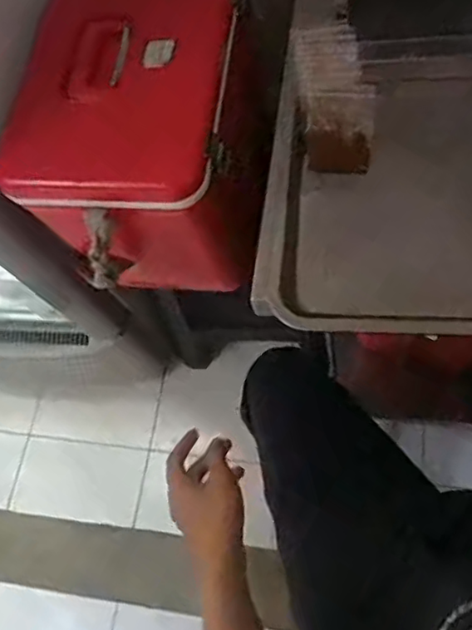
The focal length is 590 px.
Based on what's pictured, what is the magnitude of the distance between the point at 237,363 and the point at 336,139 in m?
0.793

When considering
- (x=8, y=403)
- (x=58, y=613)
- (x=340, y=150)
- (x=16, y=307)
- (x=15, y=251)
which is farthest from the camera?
(x=8, y=403)

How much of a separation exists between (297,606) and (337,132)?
0.485 metres

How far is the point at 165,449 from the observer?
135.7 centimetres

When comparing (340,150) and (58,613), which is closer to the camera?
(340,150)

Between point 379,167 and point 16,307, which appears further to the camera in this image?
point 16,307

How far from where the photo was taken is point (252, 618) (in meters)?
0.497

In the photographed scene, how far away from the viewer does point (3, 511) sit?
138.0 cm

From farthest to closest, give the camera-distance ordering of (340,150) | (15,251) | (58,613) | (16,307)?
(58,613) → (16,307) → (15,251) → (340,150)

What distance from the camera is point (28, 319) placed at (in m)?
1.156

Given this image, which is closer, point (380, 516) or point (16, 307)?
point (380, 516)

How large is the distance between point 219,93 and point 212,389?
0.810m

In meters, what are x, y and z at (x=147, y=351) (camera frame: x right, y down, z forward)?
(-0.177, 0.069, 1.211)

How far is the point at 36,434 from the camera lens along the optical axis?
142.8 cm

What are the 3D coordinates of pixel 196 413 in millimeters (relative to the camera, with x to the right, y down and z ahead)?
(-87, 216, 1363)

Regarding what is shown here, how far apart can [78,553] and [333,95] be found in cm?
113.2

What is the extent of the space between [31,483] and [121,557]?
26.8 centimetres

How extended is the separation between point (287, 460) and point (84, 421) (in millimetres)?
831

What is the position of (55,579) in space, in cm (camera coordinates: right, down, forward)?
(-37.8, 54.9, 132.1)

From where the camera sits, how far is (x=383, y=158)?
0.583m

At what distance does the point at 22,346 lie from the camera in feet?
4.052

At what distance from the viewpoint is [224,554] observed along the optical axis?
1.717ft

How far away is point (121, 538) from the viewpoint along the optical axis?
133.5cm
